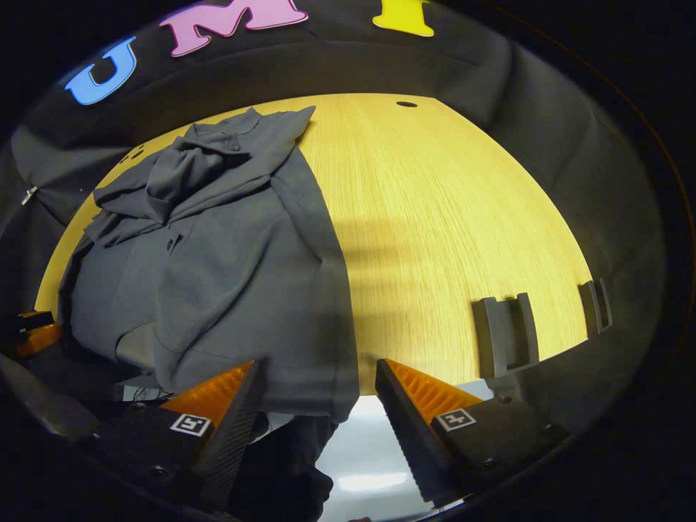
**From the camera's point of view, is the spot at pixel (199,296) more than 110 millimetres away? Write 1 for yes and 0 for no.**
1

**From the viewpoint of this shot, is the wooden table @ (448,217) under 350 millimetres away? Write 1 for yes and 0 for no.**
1

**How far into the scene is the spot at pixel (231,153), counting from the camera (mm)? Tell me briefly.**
About 245 millimetres from the camera.

